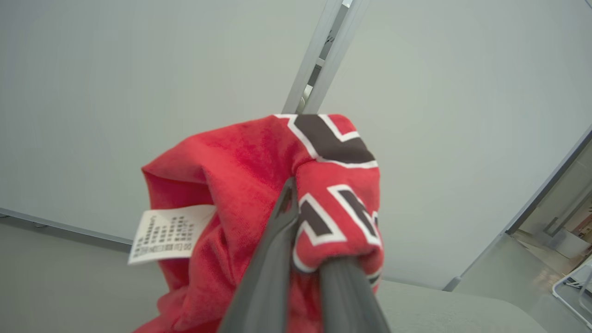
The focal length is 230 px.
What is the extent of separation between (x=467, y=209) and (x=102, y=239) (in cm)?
113.2

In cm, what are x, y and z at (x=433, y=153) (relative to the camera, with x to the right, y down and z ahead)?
(34.6, -2.5, 57.0)

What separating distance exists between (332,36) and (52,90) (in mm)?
642

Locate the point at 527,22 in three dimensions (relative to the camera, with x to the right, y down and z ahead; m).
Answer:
(0.487, -0.297, 0.451)

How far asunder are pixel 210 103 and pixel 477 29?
1.947 ft

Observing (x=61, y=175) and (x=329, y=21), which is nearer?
(x=329, y=21)

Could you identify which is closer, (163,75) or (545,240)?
(163,75)

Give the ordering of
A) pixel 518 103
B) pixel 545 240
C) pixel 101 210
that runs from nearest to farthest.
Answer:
pixel 518 103 < pixel 101 210 < pixel 545 240

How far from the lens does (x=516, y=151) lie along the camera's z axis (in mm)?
581

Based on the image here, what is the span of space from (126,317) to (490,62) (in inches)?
42.56

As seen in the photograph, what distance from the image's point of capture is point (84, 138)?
0.55 meters

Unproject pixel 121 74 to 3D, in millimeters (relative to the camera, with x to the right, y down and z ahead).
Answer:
(-389, -199, 495)

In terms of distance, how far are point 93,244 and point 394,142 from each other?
0.95m

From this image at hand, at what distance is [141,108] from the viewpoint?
533mm

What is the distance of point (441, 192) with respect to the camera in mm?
604

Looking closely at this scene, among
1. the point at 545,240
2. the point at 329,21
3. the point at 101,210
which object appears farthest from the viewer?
the point at 545,240

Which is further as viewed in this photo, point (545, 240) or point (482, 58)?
point (545, 240)

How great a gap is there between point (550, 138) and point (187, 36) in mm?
932

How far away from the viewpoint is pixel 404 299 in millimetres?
656

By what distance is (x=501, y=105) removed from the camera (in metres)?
0.54

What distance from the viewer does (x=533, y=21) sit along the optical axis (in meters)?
0.45

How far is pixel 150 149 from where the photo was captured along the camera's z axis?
1.904ft

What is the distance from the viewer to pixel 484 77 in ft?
1.66
